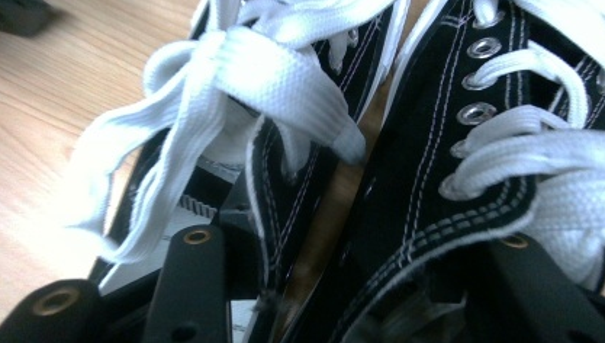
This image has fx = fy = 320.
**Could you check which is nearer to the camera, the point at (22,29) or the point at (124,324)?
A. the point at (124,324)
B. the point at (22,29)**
A.

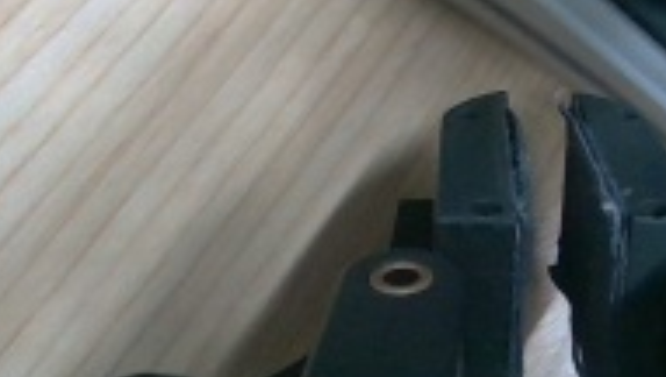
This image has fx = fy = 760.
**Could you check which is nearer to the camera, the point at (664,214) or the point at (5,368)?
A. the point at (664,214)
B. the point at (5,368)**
A.

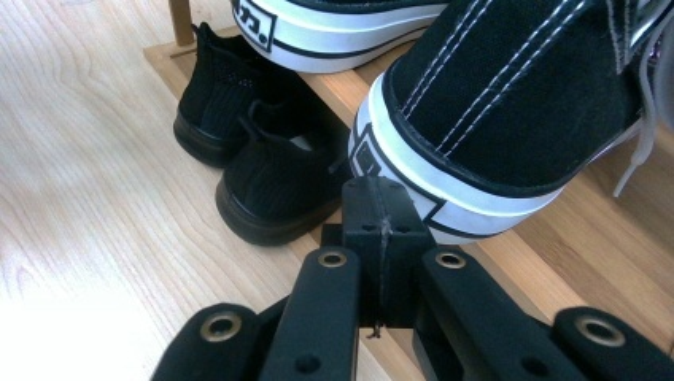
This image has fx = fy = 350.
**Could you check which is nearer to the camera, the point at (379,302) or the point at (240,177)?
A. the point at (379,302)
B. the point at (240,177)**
A.

